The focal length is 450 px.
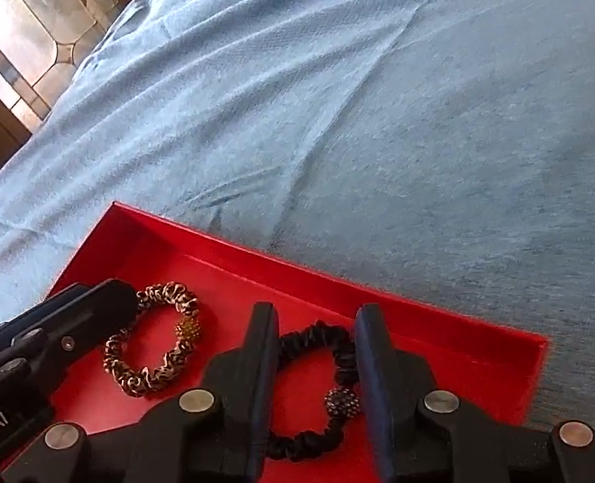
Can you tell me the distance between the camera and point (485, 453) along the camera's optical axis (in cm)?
6.6

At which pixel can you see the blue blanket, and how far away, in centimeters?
(539, 99), 21.2 centimeters

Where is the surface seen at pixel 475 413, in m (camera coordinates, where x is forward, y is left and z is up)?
(0.077, -0.034, -0.034)

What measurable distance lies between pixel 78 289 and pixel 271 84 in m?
0.206

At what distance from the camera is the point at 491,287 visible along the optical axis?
17.1 centimetres

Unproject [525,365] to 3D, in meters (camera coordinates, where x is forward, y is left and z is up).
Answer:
(0.136, -0.078, -0.044)

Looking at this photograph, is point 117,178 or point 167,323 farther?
point 117,178

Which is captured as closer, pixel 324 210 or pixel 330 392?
pixel 330 392

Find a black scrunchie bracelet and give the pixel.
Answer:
[314,339]

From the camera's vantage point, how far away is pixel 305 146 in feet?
0.856

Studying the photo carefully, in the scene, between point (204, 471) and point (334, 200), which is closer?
point (204, 471)

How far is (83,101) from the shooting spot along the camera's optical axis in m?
0.410

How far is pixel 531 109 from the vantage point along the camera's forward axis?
211 millimetres

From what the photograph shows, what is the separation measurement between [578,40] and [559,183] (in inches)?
4.87

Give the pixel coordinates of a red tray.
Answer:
(466, 324)

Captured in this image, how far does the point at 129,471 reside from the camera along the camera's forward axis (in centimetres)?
6.2

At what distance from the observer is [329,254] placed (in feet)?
0.703

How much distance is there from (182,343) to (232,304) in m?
0.031

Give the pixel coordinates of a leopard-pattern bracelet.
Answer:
[154, 378]

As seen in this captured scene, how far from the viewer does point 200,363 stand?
0.654ft

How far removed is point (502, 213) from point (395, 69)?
0.439 feet
